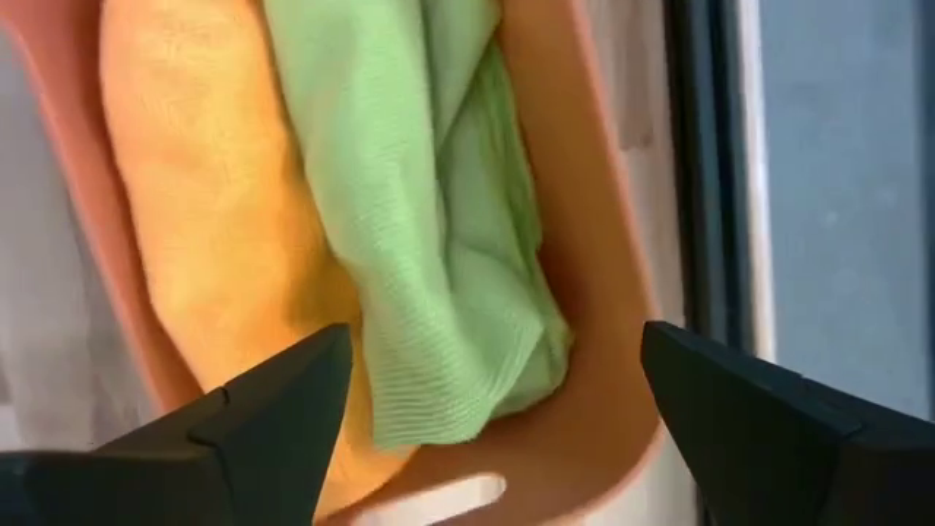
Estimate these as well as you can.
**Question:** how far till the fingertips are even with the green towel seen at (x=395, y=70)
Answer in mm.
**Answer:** About 38 mm along the axis.

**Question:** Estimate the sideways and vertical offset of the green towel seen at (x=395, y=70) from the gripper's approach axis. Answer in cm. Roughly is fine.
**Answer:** It's 3 cm left and 6 cm up in the gripper's frame.

